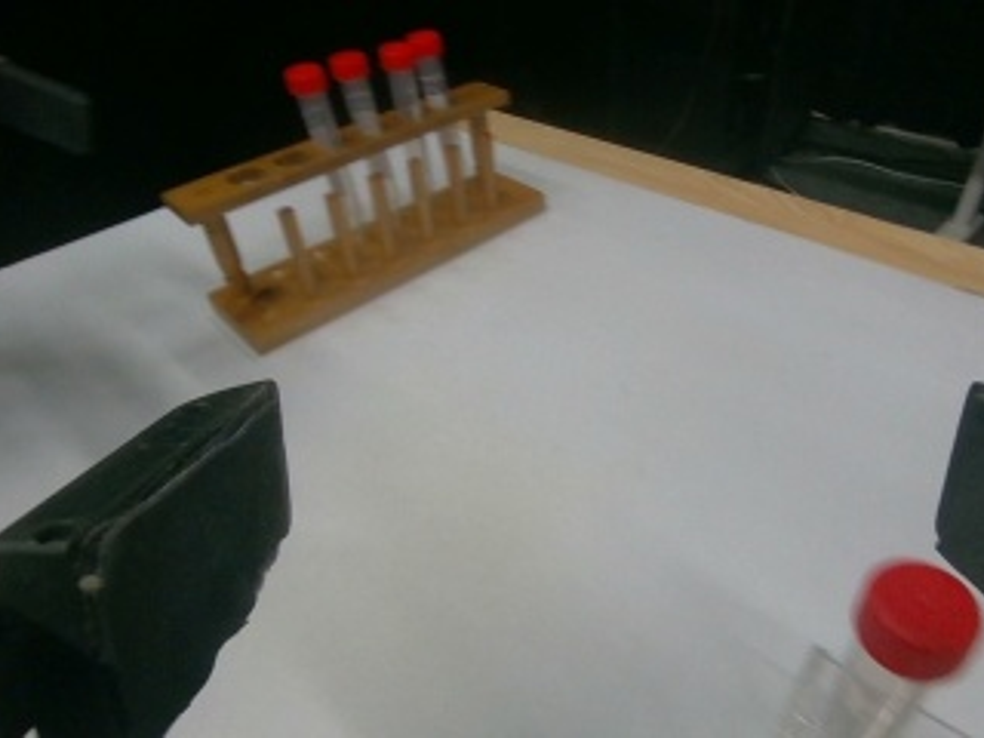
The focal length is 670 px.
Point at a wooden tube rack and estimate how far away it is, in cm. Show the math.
Location: (278, 299)
Endpoints: (220, 270), (490, 143)
Span in the image = √((490 − 220)² + (270 − 143)²) = 298 px
True span ≈ 20.1 cm
Distance = focal length × true span / span in the image = 670 × 20.1 / 298 = 45.2 cm
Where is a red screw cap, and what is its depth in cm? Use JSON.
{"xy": [345, 63], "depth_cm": 40.2}
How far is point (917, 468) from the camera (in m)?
0.31
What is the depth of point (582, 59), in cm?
155.9
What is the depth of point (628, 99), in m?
1.59
